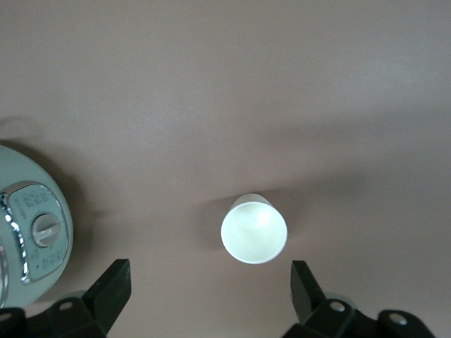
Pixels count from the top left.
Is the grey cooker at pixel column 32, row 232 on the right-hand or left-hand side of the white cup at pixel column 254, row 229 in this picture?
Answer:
left
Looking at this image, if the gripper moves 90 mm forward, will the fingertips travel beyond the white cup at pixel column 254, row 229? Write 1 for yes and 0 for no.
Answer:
0
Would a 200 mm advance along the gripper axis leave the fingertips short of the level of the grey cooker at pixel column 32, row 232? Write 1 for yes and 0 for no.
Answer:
0
